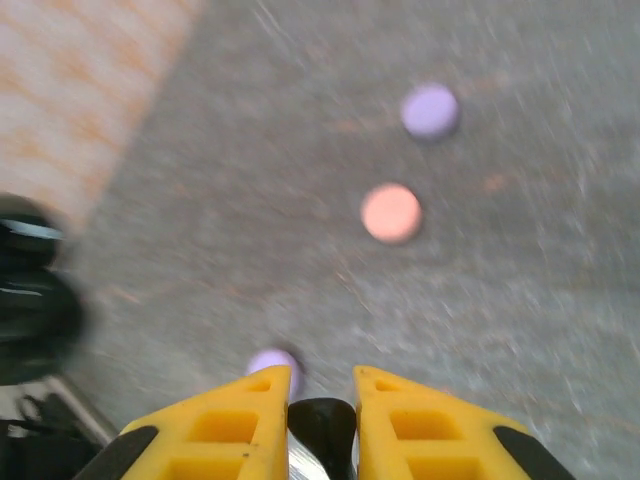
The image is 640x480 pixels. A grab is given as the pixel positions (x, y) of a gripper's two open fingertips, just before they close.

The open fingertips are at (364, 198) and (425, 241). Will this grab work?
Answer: Yes

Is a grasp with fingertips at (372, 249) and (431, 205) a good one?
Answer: Yes

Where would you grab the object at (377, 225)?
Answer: [[363, 242], [425, 191]]

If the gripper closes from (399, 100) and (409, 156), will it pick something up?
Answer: No

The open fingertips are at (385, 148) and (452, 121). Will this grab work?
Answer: No

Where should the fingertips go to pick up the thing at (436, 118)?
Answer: [[397, 134], [469, 101]]

